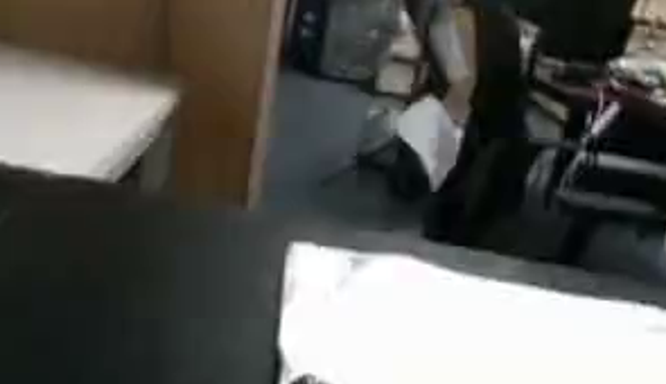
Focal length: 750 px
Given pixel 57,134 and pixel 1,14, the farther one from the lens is pixel 1,14.
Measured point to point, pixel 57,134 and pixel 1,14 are 69cm apart.
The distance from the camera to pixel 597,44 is 248cm.
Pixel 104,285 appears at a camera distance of 46cm.
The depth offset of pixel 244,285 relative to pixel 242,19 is -60cm.
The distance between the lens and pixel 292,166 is 376cm.
